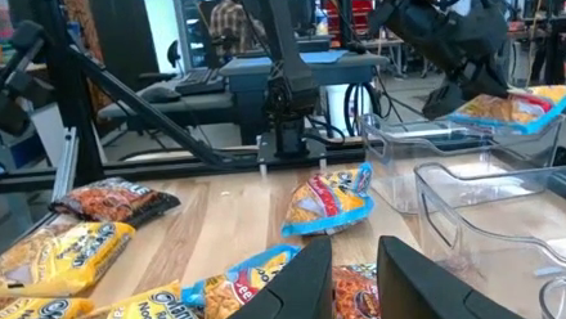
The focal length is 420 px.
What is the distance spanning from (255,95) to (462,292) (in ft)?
3.978

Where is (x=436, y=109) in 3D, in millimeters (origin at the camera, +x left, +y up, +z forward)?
(-207, 67, 554)

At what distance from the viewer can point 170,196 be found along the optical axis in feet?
2.210

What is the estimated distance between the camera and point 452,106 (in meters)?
0.550

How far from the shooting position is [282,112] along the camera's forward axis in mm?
770

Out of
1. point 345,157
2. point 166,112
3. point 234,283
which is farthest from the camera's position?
point 166,112

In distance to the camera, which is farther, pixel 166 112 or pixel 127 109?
pixel 166 112

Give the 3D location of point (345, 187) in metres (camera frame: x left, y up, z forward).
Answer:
(-0.081, -0.036, 0.536)

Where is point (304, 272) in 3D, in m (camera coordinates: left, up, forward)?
(-0.004, -0.022, 0.080)

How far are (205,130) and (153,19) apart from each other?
12.785 feet

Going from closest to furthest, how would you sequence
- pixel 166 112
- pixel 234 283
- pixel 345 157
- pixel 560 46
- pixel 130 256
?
1. pixel 234 283
2. pixel 130 256
3. pixel 345 157
4. pixel 166 112
5. pixel 560 46

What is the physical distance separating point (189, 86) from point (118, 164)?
69.1cm

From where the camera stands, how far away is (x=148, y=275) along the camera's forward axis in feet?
1.550

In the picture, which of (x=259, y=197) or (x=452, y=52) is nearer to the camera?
(x=452, y=52)

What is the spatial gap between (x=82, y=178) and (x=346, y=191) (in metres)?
0.533

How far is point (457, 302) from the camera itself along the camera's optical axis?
0.066 metres

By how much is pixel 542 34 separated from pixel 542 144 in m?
4.538

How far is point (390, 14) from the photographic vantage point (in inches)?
21.04

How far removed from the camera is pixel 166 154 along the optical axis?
909mm

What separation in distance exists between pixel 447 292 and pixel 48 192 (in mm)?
873

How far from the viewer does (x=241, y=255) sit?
0.493 meters

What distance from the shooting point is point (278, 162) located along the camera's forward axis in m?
0.794

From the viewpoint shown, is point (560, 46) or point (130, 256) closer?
point (130, 256)
